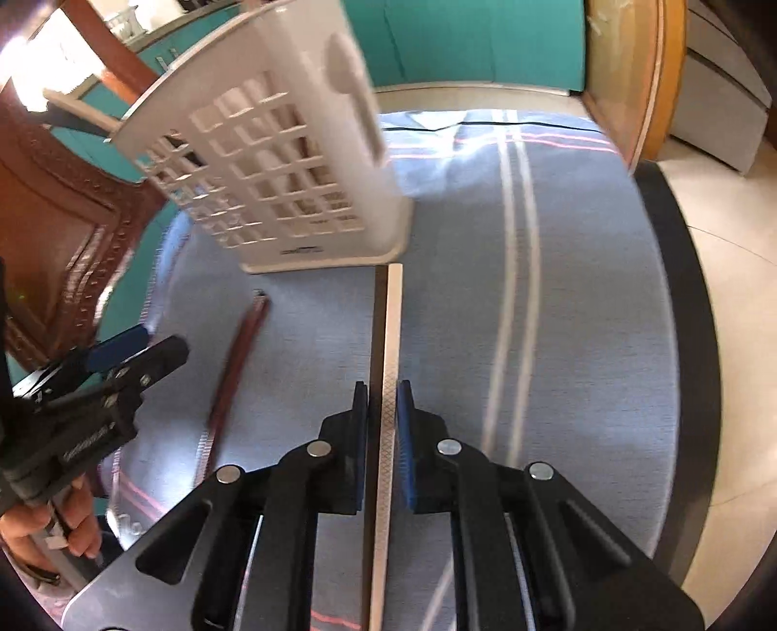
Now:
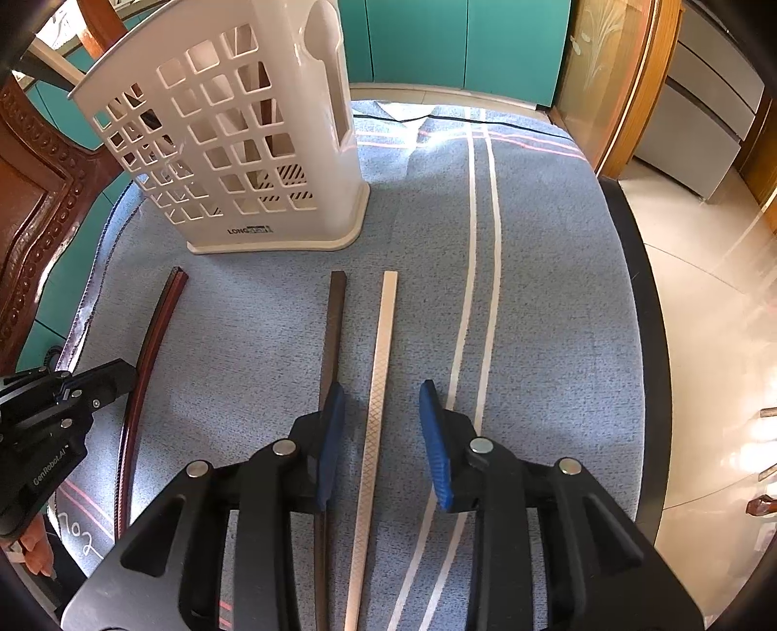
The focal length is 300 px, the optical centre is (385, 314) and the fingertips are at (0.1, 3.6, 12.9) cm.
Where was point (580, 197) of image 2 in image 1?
[614, 195]
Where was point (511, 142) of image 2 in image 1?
[543, 142]
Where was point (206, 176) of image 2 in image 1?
[254, 206]
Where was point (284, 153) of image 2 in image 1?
[327, 182]
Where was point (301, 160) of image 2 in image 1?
[342, 188]
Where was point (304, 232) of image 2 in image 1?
[353, 250]
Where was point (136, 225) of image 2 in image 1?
[189, 251]
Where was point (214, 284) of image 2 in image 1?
[273, 301]
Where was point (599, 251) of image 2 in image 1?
[635, 250]
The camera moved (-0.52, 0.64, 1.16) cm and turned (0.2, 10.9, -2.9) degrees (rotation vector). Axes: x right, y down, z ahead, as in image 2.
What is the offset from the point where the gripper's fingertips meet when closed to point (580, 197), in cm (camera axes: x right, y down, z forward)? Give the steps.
In image 1: (614, 195)
Lens distortion: too large to triangulate
Depth ≈ 15.6 cm
Right of the camera ≈ 12.9 cm
Down from the camera ≈ -7.8 cm
Offset = (right, down, depth) − fingertips = (12.9, -7.8, 15.6) − (0.1, 3.6, 12.9) = (12.8, -11.4, 2.7) cm
Between the fingers? no
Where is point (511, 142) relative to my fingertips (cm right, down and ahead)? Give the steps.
In image 1: (543, 142)
Lens distortion: too large to triangulate
Depth ≈ 18.4 cm
Right of the camera ≈ 9.5 cm
Down from the camera ≈ -13.0 cm
Offset = (right, down, depth) − fingertips = (9.5, -13.0, 18.4) − (0.1, 3.6, 12.9) = (9.4, -16.6, 5.5) cm
Between the fingers? no
